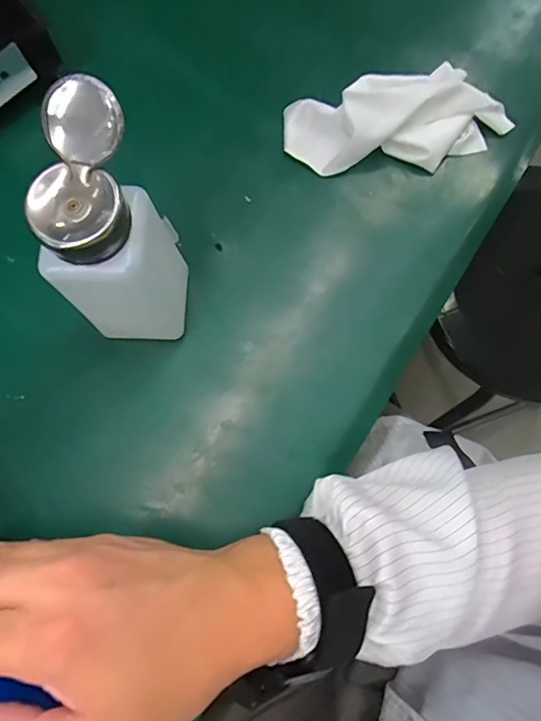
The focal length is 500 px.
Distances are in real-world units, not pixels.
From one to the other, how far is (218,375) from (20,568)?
0.16m

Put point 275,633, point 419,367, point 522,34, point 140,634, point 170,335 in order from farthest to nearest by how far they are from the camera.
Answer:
point 419,367 → point 522,34 → point 170,335 → point 275,633 → point 140,634

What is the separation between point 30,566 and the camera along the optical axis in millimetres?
204

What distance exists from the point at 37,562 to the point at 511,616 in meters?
0.23

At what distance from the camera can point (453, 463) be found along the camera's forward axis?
10.70 inches

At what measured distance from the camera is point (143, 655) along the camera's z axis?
0.19 metres

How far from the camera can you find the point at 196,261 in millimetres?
335

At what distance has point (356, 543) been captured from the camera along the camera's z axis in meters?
0.24

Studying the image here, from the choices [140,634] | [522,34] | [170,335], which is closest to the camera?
[140,634]

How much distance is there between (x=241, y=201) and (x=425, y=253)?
0.423 ft

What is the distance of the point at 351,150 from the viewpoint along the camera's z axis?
13.16 inches

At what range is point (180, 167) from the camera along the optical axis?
0.34 m

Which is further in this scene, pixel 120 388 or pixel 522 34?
pixel 522 34

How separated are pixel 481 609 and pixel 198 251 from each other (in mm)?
263

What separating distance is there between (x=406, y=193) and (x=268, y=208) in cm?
9.4

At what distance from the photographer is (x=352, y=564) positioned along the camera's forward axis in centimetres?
23.6

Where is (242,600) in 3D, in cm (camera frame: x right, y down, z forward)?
(-1.2, 10.4, 21.8)

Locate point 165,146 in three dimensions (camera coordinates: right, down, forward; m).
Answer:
(-0.072, -0.146, 0.341)

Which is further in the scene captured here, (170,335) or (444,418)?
(444,418)

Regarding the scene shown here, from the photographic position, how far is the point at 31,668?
184 mm

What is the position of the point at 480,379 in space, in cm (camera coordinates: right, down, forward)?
(25.2, 2.3, 60.0)

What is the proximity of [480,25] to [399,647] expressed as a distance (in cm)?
57.0

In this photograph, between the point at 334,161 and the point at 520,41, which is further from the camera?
the point at 520,41
